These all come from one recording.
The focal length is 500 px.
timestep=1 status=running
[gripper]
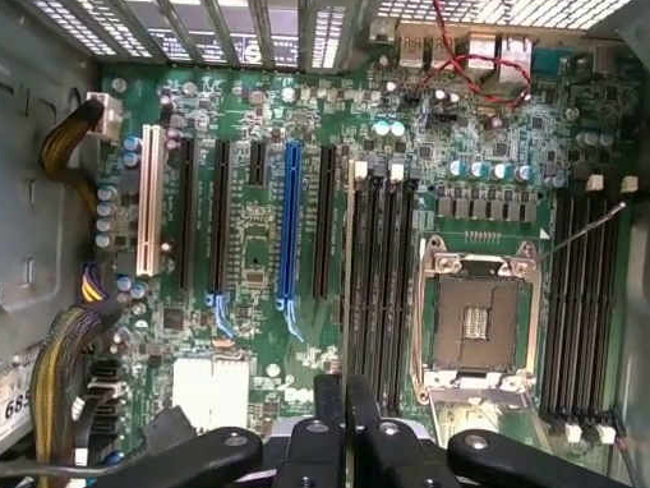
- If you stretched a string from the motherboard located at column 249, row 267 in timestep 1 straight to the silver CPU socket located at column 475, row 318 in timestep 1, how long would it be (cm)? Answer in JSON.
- {"result_cm": 14.0}
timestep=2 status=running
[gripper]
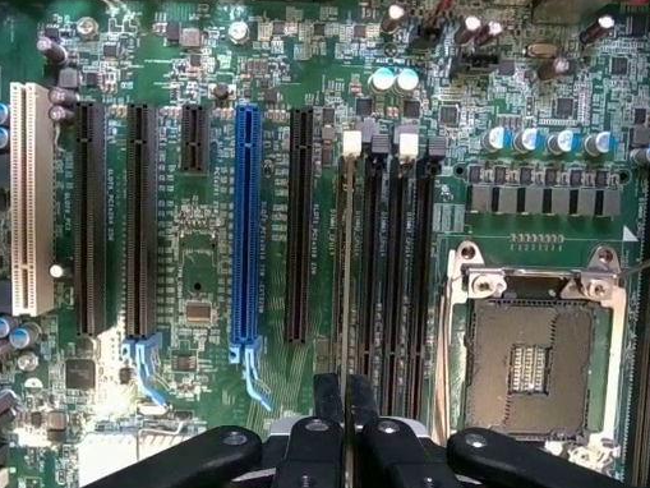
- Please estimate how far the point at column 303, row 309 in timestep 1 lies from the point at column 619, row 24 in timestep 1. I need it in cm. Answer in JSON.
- {"result_cm": 22.2}
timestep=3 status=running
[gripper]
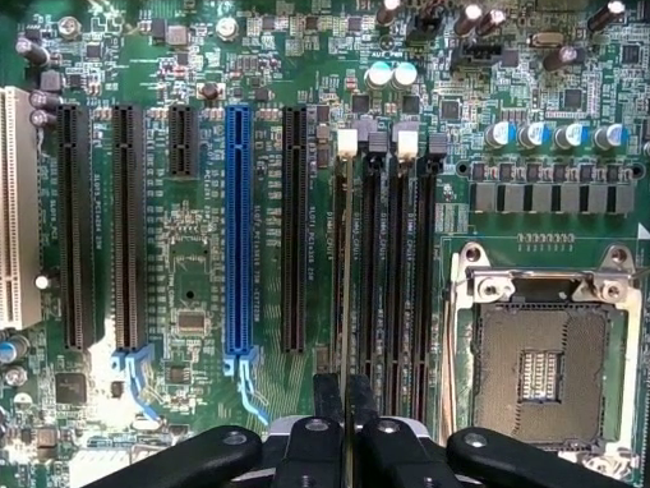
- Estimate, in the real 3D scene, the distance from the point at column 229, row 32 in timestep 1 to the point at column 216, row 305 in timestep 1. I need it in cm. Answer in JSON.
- {"result_cm": 14.5}
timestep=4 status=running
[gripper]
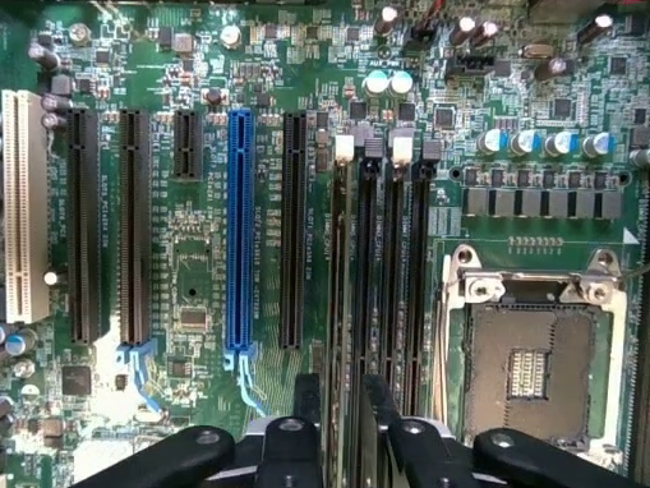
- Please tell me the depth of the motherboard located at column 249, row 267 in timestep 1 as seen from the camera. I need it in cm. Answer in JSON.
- {"result_cm": 29.8}
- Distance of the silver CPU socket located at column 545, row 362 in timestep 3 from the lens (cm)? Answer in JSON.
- {"result_cm": 19.7}
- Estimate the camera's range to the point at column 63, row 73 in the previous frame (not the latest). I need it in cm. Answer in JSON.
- {"result_cm": 18.0}
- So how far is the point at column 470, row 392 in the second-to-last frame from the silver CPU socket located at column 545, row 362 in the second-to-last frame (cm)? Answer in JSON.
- {"result_cm": 3.1}
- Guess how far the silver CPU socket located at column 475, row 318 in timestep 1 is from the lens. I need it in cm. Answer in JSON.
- {"result_cm": 30.8}
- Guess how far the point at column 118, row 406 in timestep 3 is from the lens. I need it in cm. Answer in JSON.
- {"result_cm": 19.1}
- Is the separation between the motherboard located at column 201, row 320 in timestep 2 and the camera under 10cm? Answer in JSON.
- {"result": false}
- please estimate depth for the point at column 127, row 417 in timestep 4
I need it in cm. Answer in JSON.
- {"result_cm": 19.9}
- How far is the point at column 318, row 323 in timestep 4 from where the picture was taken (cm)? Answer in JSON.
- {"result_cm": 20.0}
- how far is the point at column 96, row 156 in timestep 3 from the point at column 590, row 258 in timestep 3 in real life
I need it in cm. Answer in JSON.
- {"result_cm": 19.0}
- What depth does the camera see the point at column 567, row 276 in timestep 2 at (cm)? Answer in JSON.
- {"result_cm": 20.3}
